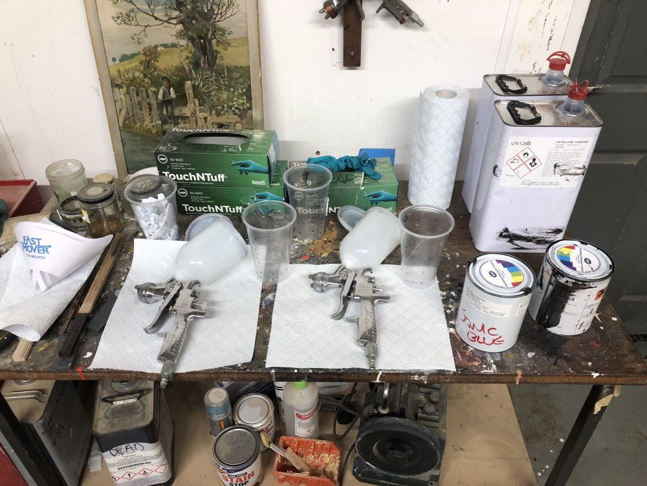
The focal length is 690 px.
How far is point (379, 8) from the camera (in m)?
1.335
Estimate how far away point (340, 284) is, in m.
1.215
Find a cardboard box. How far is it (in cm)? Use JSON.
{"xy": [218, 157], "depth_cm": 131.2}
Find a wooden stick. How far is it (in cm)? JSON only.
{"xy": [92, 297], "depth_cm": 119.1}
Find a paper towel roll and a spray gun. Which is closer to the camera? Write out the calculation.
Paper towel roll: pixel (437, 144), depth ≈ 134.3 cm
Spray gun: pixel (177, 309), depth ≈ 114.9 cm
Compare the depths: 114.9 < 134.3
Answer: spray gun
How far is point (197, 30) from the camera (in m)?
1.375
